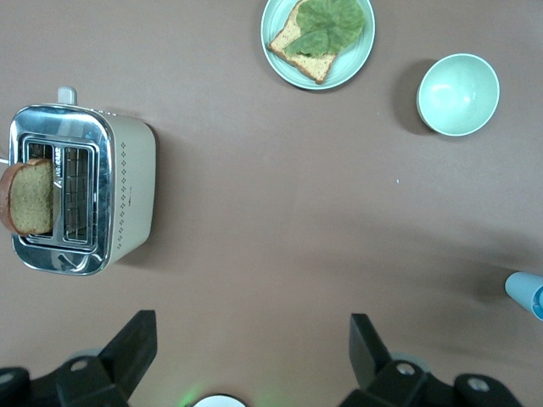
Between point 214,290 and point 476,107, how far is it? I need it in cm. Digits only.

60.7

Which is nearer to the camera, would you say: the toaster @ 85,198 or point 5,162?

toaster @ 85,198

For point 476,107 and point 214,290, whose distance to the camera is larger?

point 214,290

Depth-wise, point 68,47 or point 89,225: which comes first?

point 89,225

Need the camera-distance difference: point 325,214 minus point 18,180. I need it in cm. Digits only.

21.3

Kindly provide the distance between point 5,162 and point 68,47. I need it in cm. Digits only.

25.6

